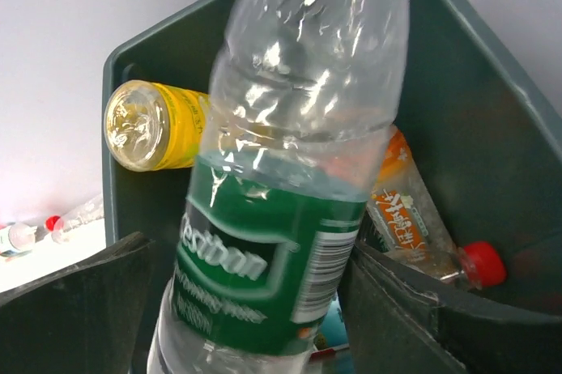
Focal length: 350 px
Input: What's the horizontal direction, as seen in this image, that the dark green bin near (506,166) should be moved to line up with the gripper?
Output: left
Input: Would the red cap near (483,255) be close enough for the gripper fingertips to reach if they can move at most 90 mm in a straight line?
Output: no
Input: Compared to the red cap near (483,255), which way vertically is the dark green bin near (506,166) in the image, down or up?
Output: up
